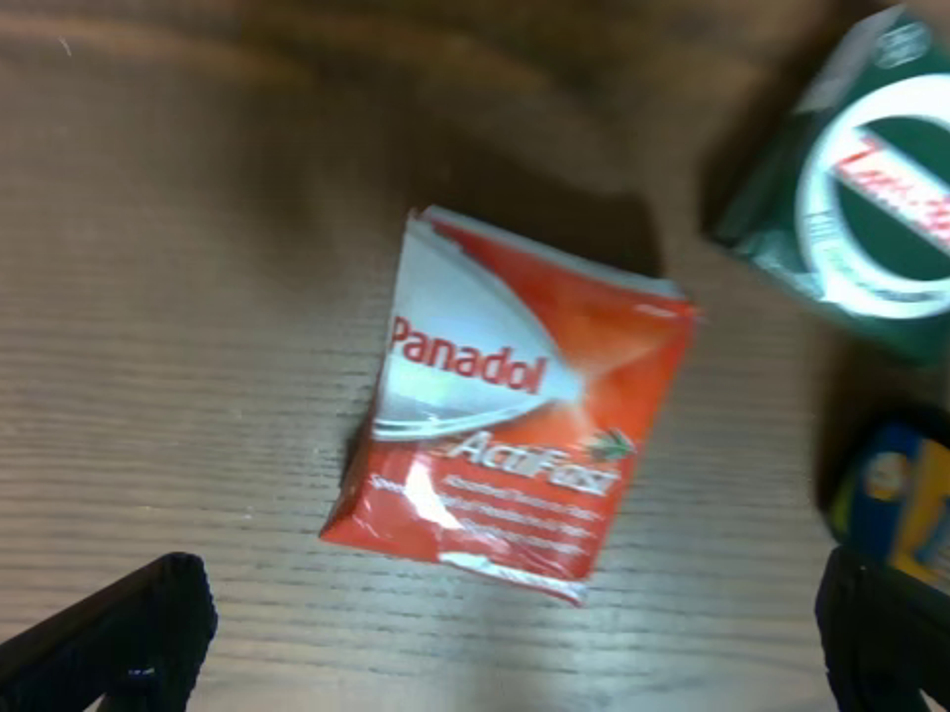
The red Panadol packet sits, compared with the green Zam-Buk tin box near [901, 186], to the left in the photo.
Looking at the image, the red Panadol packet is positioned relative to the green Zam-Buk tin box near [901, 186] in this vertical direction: down.
